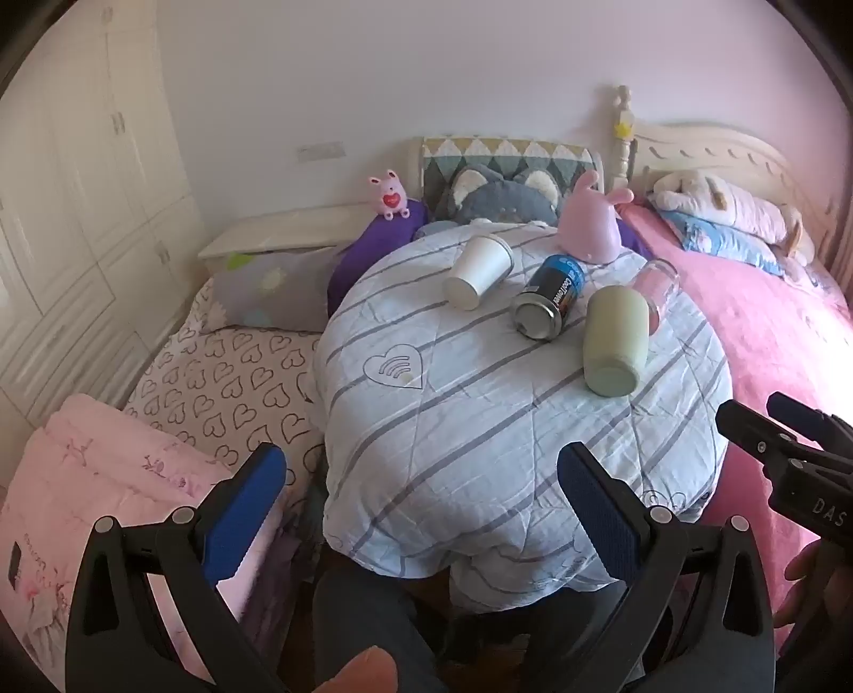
Operator: Measure the width of the white paper cup at column 479, row 272 from the image. Answer in centimetres. Answer in JSON.
Robot: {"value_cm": 5.6}
Operator: Figure out whether the pale green cup at column 616, row 341 or the pink rabbit toy is nearer the camera. Answer in JSON.
Robot: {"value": "pale green cup"}
Operator: Which one is closer up, the striped blue cloth or the white paper cup at column 479, row 272? Answer in JSON.
Robot: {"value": "striped blue cloth"}
Operator: How far off is the heart-print bed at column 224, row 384 from whoever took this picture in centimetres? Answer in JSON.
Robot: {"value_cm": 91.9}
Operator: Distance between the pale green cup at column 616, row 341 and the heart-print bed please
Answer in centimetres. Answer in JSON.
Robot: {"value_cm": 104.4}
